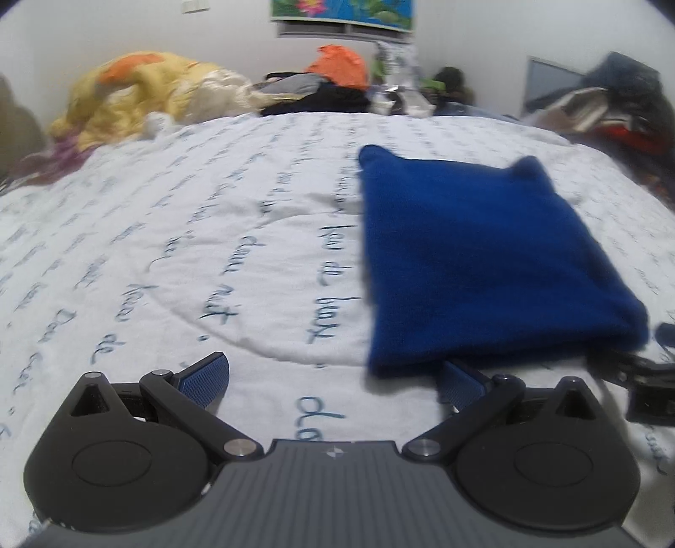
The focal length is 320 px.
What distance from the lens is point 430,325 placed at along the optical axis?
149 millimetres

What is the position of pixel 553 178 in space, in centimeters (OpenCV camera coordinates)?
(36.2, -17.0, 39.9)

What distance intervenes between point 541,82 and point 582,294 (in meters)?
2.468

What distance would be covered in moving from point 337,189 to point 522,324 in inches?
8.86

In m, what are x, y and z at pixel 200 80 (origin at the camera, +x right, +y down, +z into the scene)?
(-0.352, -0.542, 0.660)

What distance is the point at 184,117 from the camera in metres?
0.683

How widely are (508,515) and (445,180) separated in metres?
0.289

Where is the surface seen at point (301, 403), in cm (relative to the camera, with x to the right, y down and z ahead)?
(-1.4, 5.5, 13.4)

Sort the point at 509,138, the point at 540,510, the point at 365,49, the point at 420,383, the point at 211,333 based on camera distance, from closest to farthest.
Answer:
the point at 540,510
the point at 420,383
the point at 211,333
the point at 509,138
the point at 365,49

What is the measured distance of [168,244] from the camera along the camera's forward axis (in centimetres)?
23.3

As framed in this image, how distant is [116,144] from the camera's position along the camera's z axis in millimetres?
555

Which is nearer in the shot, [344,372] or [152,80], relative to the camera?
[344,372]

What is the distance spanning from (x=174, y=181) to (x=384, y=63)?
236.7 centimetres

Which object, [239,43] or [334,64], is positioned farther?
[239,43]

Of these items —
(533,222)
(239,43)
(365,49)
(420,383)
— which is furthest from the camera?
(365,49)

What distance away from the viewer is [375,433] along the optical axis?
0.401 feet

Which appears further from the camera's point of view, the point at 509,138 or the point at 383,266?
the point at 509,138

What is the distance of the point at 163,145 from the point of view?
46.6 centimetres

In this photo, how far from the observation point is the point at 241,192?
1.001 ft

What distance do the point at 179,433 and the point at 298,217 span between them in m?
0.224

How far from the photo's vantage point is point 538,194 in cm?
24.9

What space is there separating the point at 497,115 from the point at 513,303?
993mm

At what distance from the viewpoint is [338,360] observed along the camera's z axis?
15.3cm
